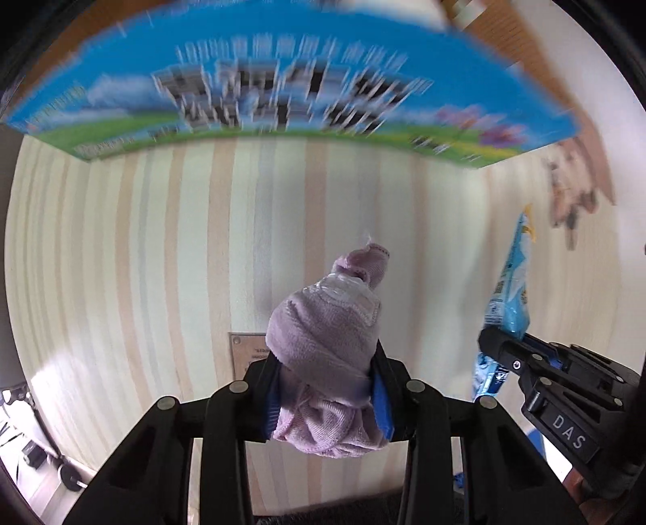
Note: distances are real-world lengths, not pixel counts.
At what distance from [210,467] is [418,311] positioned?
0.166 meters

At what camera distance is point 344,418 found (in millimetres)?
81

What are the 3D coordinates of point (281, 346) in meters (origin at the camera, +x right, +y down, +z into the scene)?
(-0.016, 0.027, 0.089)

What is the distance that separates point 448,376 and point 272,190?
0.677 ft

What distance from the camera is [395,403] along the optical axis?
68 millimetres

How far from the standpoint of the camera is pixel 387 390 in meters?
0.074

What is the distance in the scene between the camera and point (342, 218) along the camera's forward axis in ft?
0.519

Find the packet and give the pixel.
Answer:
(511,291)

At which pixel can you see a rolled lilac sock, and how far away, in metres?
[327, 335], 0.090 metres

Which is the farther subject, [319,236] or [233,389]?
[319,236]

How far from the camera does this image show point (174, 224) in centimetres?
14.1

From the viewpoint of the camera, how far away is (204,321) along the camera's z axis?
151 millimetres

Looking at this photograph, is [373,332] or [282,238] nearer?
[373,332]

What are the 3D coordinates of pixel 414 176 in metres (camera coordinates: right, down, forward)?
(0.065, -0.070, 0.163)

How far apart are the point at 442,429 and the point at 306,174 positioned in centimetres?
15.2

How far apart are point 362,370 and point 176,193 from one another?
0.153 metres

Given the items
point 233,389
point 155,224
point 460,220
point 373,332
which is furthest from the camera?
point 460,220

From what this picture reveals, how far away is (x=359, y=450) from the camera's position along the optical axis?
0.278ft

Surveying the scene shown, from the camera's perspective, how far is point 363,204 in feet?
0.523
